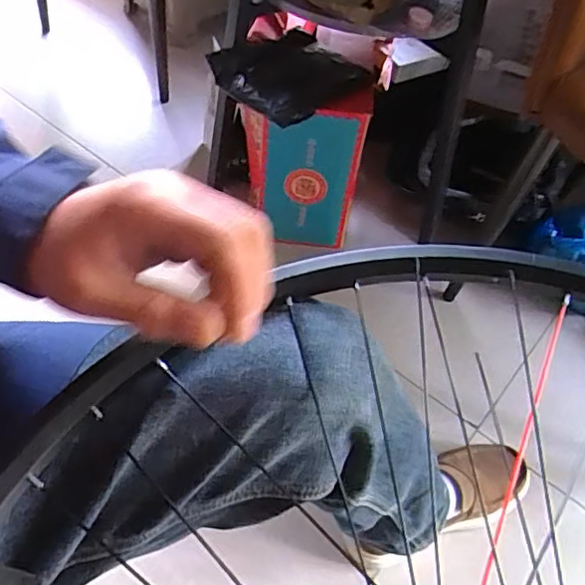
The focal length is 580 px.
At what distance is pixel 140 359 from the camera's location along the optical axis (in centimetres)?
35.4

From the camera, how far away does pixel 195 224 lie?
27.1 centimetres

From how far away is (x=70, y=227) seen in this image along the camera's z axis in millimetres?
280

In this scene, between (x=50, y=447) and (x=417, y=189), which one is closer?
(x=50, y=447)

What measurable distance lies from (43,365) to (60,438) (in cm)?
6.4

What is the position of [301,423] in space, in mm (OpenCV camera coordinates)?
(6, 80, 352)

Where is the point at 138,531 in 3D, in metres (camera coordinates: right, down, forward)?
(-0.099, 0.153, 0.371)

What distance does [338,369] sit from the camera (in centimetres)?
36.0

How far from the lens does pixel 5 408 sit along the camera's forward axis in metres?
0.348

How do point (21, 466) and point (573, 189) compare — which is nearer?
point (21, 466)

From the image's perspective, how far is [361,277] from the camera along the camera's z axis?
15.05 inches

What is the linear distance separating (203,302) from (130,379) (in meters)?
0.114

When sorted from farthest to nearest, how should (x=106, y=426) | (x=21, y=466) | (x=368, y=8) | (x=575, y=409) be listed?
1. (x=575, y=409)
2. (x=368, y=8)
3. (x=106, y=426)
4. (x=21, y=466)

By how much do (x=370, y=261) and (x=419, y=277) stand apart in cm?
3.5

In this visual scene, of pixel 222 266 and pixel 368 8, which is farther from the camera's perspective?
pixel 368 8

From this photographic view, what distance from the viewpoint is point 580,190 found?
1.093m

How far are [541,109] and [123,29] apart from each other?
1.240m

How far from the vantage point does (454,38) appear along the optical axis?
793 mm

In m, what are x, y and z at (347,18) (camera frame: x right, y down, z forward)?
(0.074, -0.369, 0.780)

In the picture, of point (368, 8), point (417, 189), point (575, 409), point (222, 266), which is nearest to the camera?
point (222, 266)

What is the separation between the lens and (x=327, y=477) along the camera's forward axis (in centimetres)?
38.1

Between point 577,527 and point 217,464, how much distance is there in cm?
67.4

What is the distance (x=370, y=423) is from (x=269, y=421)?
0.236 ft
